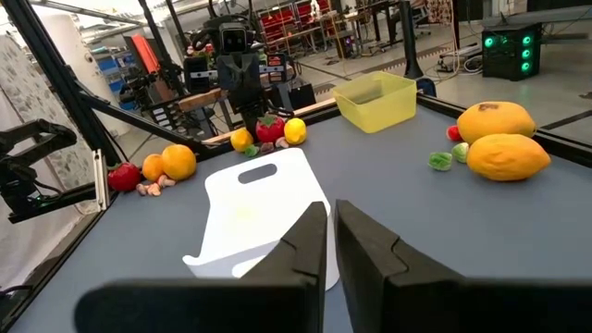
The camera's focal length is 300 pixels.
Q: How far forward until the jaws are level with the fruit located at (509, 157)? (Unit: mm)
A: roughly 214 millimeters
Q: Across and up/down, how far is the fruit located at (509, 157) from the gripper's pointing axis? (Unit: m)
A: right by 0.224 meters, down by 0.051 meters
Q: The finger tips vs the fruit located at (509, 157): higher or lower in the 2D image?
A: lower
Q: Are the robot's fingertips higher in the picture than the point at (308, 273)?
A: yes
